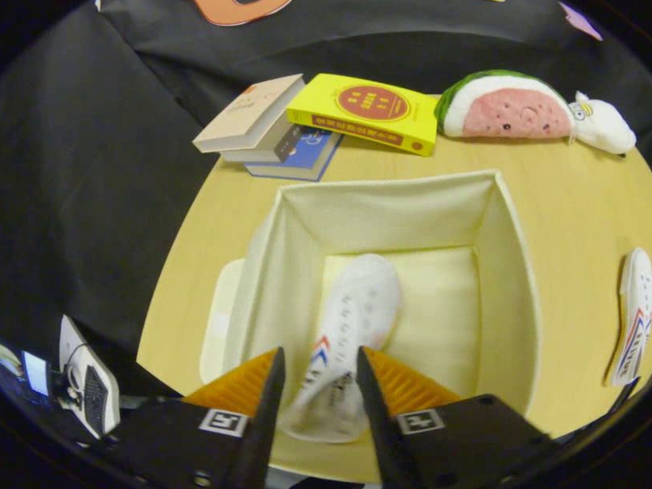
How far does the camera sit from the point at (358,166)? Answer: 17.0 in
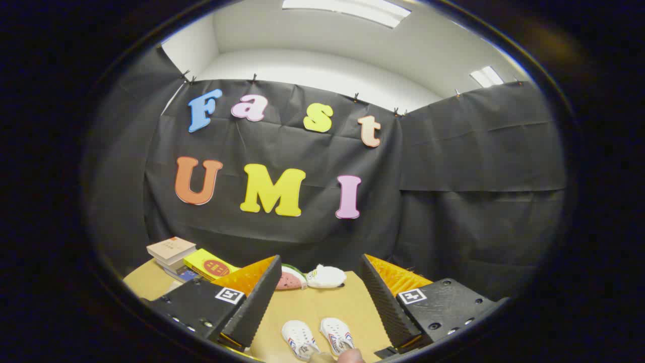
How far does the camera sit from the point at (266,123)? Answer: 36.9 in
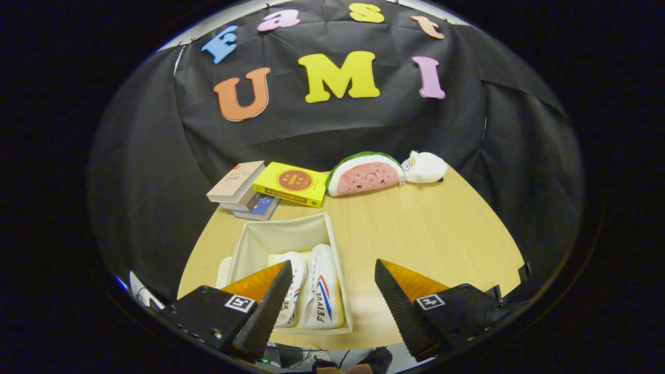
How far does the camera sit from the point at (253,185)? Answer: 21.9 in
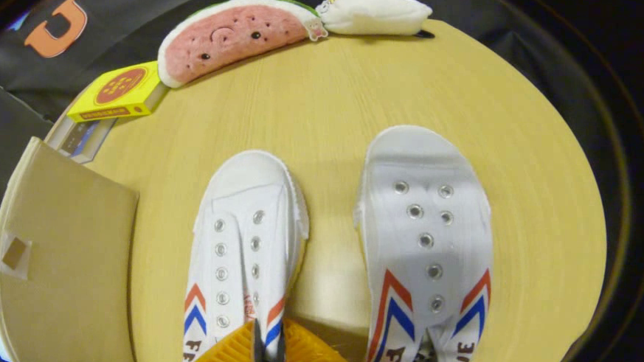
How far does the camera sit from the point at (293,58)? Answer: 13.2 in
